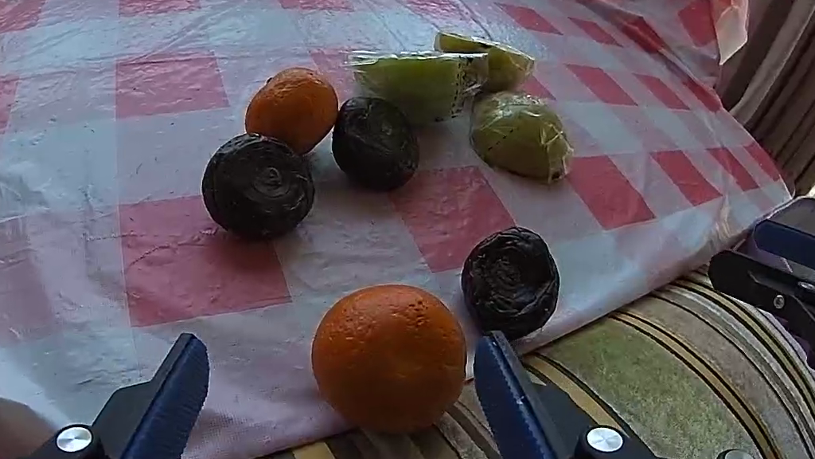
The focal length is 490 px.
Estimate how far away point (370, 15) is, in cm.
34.3
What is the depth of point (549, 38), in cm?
41.0
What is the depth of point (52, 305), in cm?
14.5
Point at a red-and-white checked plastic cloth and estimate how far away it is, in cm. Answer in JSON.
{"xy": [40, 26], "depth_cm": 25.4}
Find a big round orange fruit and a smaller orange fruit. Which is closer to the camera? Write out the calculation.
Big round orange fruit: pixel (388, 356), depth: about 12.4 cm
Smaller orange fruit: pixel (293, 110), depth: about 19.0 cm
Compare the depths: 12.4 < 19.0
Closer to the camera: big round orange fruit
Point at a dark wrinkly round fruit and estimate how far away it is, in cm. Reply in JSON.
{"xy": [508, 283], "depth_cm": 17.0}
